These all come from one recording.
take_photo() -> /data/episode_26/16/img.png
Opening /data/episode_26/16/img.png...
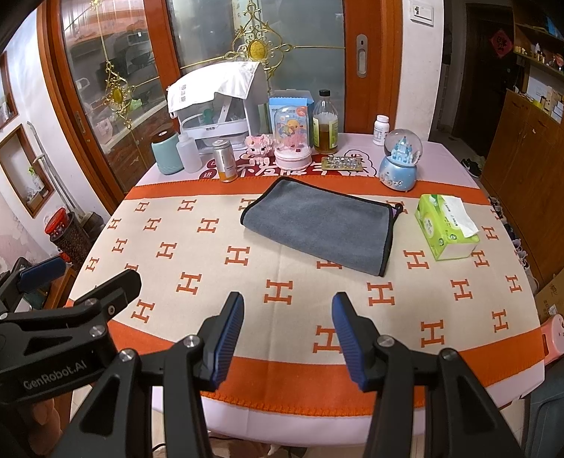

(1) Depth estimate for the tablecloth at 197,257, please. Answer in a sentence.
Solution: The distance from the camera to the tablecloth at 197,257 is 44.4 cm.
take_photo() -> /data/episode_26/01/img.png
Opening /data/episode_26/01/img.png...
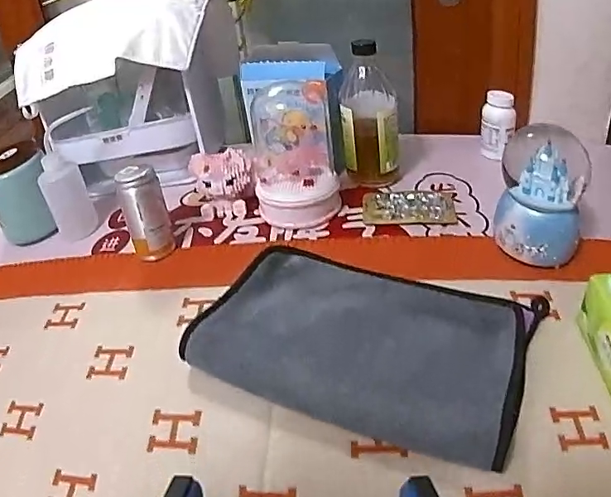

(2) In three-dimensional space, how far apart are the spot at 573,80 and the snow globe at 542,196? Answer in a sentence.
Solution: The distance of the spot at 573,80 from the snow globe at 542,196 is about 39.2 cm.
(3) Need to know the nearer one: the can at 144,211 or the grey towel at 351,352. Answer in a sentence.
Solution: The nearer to the camera, of the can at 144,211 and the grey towel at 351,352, is the grey towel.
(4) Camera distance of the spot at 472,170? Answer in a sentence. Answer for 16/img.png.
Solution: By my estimate, the spot at 472,170 is 175.4 cm from the camera.
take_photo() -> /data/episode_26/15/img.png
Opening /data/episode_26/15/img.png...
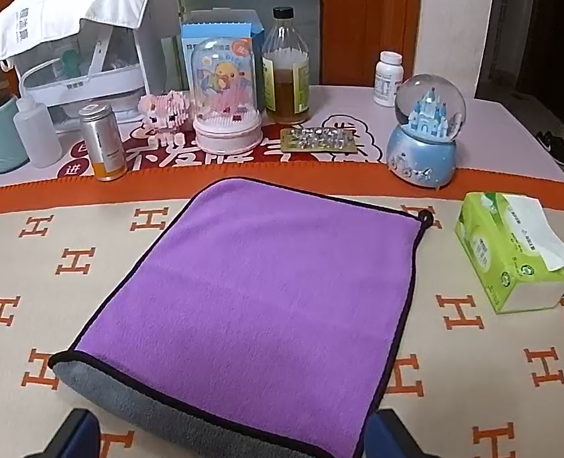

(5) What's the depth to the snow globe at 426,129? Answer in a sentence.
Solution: The distance from the camera to the snow globe at 426,129 is 53.0 cm.
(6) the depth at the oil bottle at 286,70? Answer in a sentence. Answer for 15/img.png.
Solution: By my estimate, the oil bottle at 286,70 is 62.0 cm from the camera.
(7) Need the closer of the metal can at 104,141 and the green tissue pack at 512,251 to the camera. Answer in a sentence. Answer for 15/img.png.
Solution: Of the metal can at 104,141 and the green tissue pack at 512,251, the shallower in depth is the green tissue pack.
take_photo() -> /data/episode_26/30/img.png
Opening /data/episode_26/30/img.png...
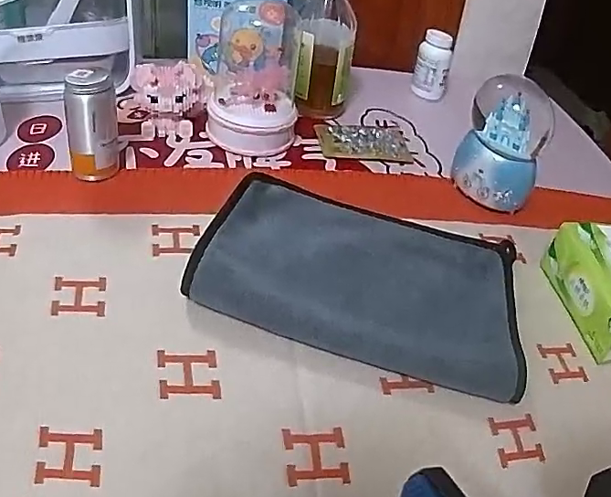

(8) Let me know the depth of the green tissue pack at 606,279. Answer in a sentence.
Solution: From where the picture was taken, the green tissue pack at 606,279 is about 50.0 cm away.
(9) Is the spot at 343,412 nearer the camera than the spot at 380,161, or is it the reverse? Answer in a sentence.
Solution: Looking at the spot at 343,412 and the spot at 380,161, what sits nearer the lens is the spot at 343,412.
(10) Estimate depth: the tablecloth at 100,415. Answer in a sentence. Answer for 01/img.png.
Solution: The camera is separated from the tablecloth at 100,415 by 42.9 cm.
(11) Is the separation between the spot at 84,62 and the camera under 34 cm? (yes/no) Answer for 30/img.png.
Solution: No.
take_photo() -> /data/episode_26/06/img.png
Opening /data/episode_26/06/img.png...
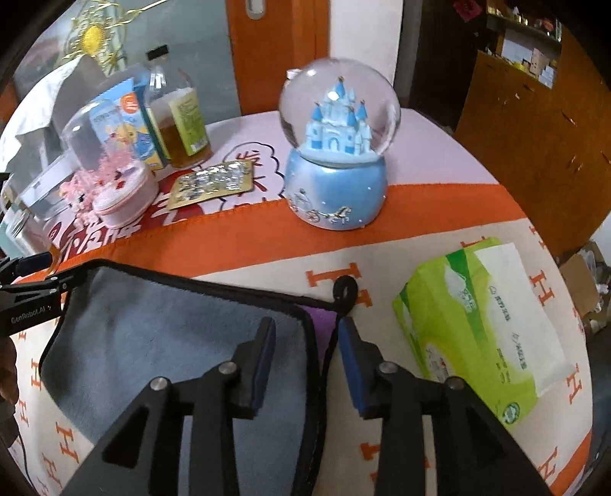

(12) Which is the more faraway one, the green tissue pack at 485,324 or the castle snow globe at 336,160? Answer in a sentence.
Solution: Checking the green tissue pack at 485,324 against the castle snow globe at 336,160, the farther from the camera turns out to be the castle snow globe.
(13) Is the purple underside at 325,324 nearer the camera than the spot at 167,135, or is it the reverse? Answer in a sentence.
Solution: From the camera's viewpoint, the closer of the purple underside at 325,324 and the spot at 167,135 is the purple underside at 325,324.
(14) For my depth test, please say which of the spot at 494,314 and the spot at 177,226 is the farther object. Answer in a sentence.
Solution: As for the spot at 494,314 and the spot at 177,226, the farther away is the spot at 177,226.
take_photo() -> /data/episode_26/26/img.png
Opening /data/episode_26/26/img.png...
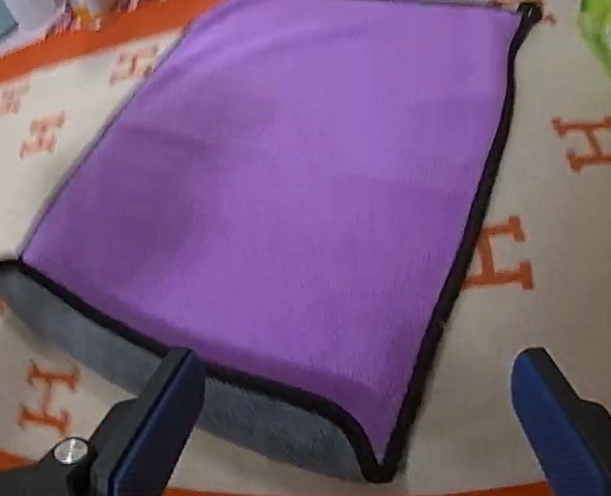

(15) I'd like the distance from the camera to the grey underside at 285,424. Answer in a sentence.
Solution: The grey underside at 285,424 lies at roughly 19.7 cm from the camera.
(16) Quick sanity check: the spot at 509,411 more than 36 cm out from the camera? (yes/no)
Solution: No.
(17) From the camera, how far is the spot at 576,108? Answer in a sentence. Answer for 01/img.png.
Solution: In camera coordinates, the spot at 576,108 has a depth of 77.8 cm.
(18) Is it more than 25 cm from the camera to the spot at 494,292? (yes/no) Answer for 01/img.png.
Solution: Yes.
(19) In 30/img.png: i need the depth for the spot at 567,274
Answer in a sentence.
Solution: From the lens, the spot at 567,274 is about 54.3 cm away.
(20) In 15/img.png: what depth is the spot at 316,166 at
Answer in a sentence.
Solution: The spot at 316,166 has a depth from the camera of 59.5 cm.
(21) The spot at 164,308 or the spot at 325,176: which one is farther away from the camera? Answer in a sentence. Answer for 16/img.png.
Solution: Measured from the camera, the farther of the spot at 164,308 and the spot at 325,176 is the spot at 325,176.
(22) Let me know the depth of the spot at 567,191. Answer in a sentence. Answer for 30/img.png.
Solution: The spot at 567,191 has a depth from the camera of 72.4 cm.
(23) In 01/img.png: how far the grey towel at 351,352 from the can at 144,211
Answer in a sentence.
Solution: A straight line from the grey towel at 351,352 to the can at 144,211 would be 30.2 cm long.
